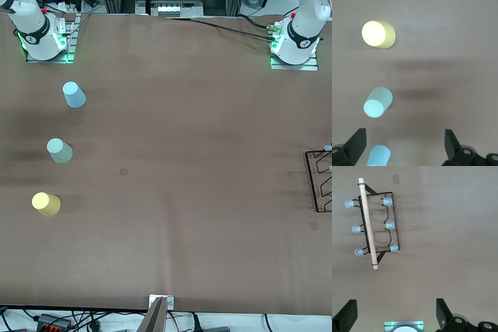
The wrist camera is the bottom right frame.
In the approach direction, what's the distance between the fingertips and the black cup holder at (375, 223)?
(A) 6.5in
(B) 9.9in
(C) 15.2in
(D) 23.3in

C

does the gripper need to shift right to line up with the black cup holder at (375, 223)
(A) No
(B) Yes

A

